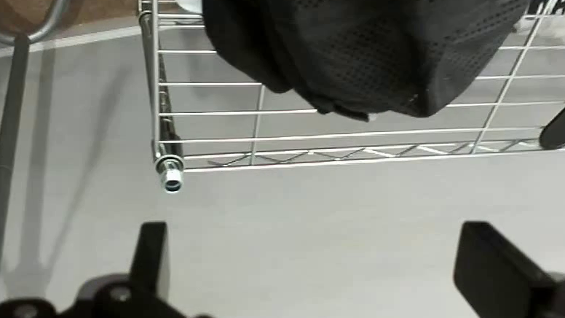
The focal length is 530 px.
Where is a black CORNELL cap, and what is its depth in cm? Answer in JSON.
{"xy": [360, 17], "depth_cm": 30.3}
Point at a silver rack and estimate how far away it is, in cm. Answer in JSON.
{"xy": [231, 126], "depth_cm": 106.6}
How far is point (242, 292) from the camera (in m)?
0.784
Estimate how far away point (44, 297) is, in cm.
80.8
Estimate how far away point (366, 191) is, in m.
0.908
